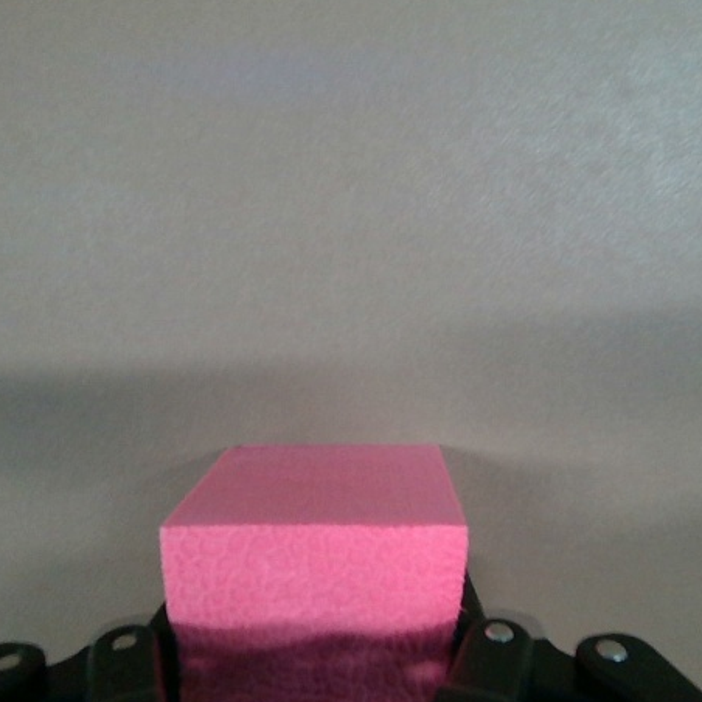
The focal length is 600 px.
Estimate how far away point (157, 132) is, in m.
0.160
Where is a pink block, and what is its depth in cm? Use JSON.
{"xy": [314, 559], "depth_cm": 11.4}
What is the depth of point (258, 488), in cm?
13.3
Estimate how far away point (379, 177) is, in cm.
16.2
